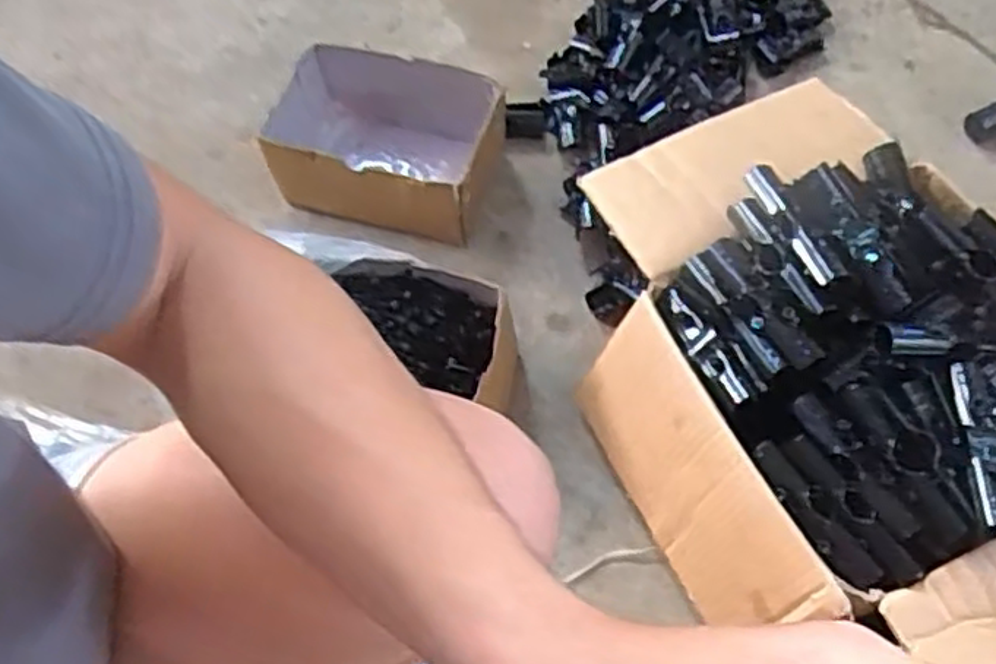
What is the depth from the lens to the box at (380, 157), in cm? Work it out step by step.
Opposite edges: (269, 112), (495, 166)
Physical span across the line of sight ~ 23.5 cm
Apparent span = sqrt((495 - 269)**2 + (166 - 112)**2) = 232 px
Focal length ~ 910 px
Depth = focal length * physical span / apparent span = 910 * 23.5 / 232 = 92.2 cm
